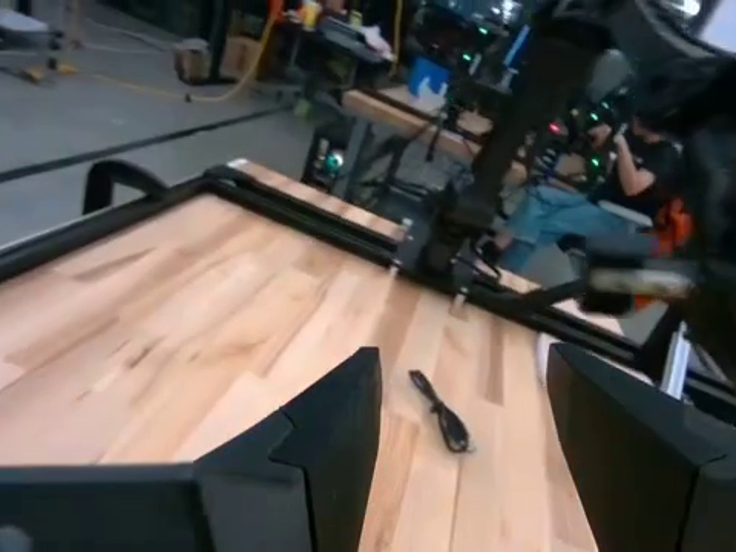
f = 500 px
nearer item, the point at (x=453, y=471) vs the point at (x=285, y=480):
the point at (x=285, y=480)
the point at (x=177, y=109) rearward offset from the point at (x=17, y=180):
145.2 cm
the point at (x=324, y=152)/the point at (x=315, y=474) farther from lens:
the point at (x=324, y=152)
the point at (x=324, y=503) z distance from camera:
6.6 cm
